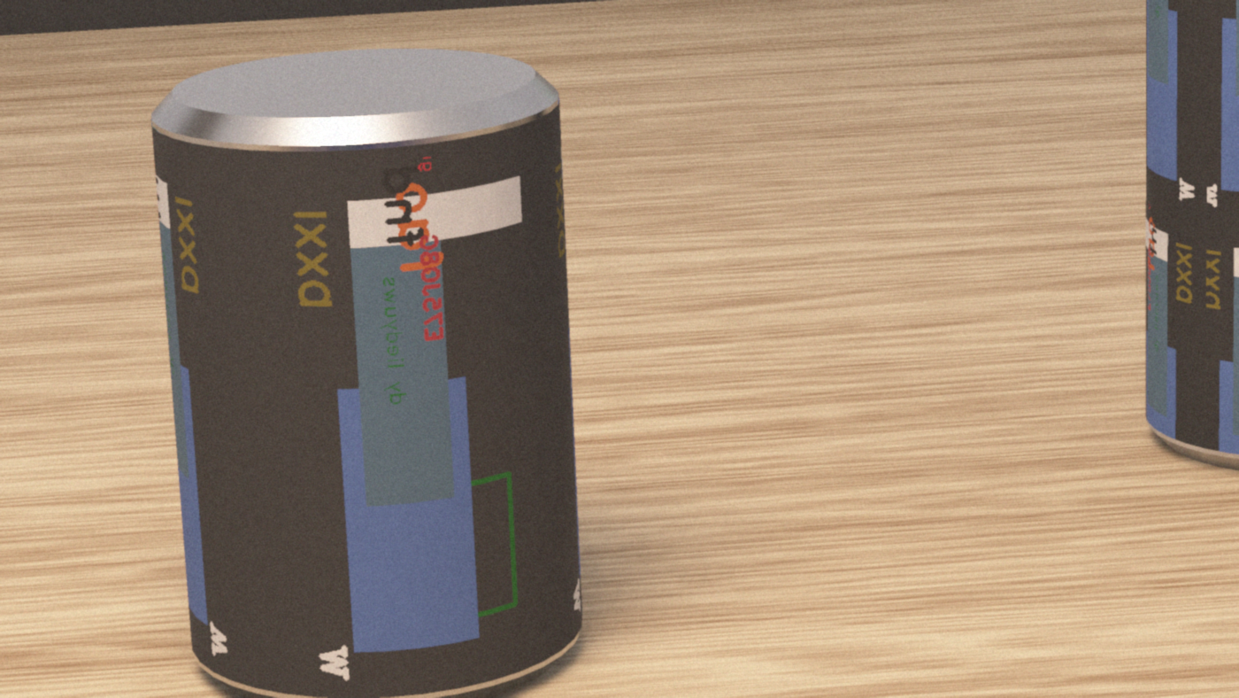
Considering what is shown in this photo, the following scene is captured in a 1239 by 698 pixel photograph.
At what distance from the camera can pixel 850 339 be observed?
0.847m

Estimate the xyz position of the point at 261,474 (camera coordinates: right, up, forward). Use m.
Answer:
(-0.063, -0.022, 0.599)

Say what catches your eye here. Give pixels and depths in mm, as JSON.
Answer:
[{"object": "can", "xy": [371, 372], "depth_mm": 590}]

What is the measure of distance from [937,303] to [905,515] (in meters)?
0.176

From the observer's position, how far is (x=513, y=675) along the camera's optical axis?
0.614 meters

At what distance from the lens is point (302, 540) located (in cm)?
59.9

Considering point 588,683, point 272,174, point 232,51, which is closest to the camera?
point 272,174

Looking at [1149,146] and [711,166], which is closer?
[1149,146]

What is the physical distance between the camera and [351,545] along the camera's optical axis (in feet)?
1.961

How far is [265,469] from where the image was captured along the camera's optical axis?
1.963 feet

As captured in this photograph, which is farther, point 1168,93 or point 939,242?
point 939,242

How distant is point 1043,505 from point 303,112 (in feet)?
0.673

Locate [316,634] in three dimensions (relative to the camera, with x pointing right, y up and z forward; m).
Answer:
(-0.054, -0.051, 0.603)

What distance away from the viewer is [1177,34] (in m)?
0.714

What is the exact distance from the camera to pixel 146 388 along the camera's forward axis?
32.63 inches

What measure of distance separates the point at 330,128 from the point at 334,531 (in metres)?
0.072

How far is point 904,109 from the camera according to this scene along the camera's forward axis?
1.125 metres

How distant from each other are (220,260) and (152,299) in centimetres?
32.7
